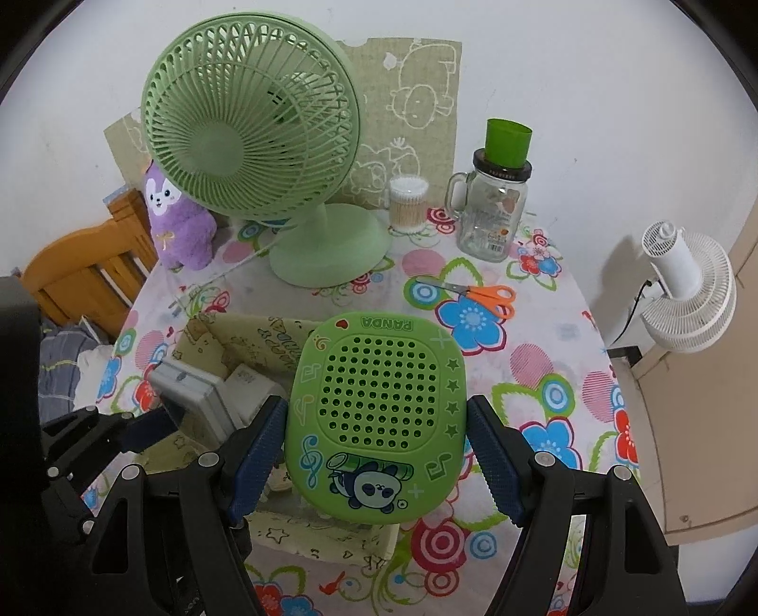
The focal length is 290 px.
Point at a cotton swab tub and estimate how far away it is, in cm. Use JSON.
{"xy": [407, 203], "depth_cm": 37.4}
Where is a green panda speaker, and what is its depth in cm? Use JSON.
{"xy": [379, 407], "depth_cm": 11.3}
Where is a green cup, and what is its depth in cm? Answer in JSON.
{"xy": [508, 144], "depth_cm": 24.6}
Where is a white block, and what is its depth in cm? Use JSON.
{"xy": [250, 386], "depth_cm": 24.4}
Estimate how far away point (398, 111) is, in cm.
33.3
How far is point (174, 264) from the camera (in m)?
0.40
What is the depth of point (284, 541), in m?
0.12
